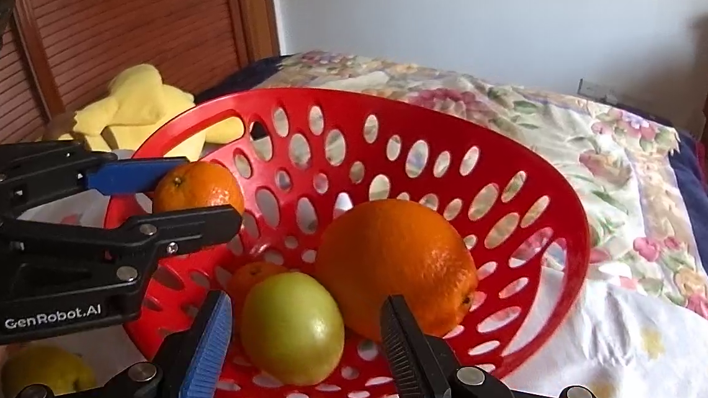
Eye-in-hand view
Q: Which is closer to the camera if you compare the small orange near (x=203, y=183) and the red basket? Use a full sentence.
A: Of the small orange near (x=203, y=183) and the red basket, the camera is closer to the small orange.
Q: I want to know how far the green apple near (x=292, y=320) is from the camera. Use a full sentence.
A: Judging by eye, the green apple near (x=292, y=320) is 0.160m from the camera.
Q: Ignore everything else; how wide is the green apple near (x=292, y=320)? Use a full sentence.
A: To grasp the green apple near (x=292, y=320), the gripper must open about 0.048m.
